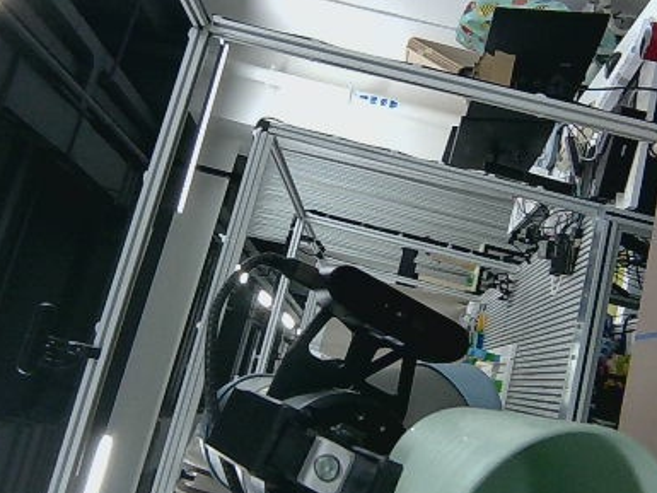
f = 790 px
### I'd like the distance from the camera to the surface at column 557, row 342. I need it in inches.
It's 88 inches away.

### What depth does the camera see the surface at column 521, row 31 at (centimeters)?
218 centimeters from the camera.

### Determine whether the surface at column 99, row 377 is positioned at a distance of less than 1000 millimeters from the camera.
No

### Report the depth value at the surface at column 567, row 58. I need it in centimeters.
Somewhere near 224 centimeters.

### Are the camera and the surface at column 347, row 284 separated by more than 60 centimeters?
No

